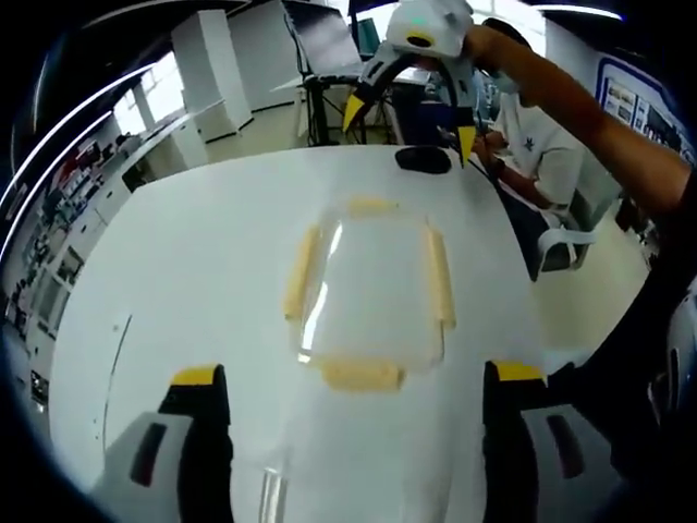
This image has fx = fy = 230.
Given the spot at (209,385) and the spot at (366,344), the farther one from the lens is the spot at (366,344).
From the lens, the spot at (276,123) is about 289.2 centimeters away.
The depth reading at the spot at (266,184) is 38.7 centimeters.
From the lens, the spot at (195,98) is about 238.2 centimeters away.
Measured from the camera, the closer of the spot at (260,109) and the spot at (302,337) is the spot at (302,337).
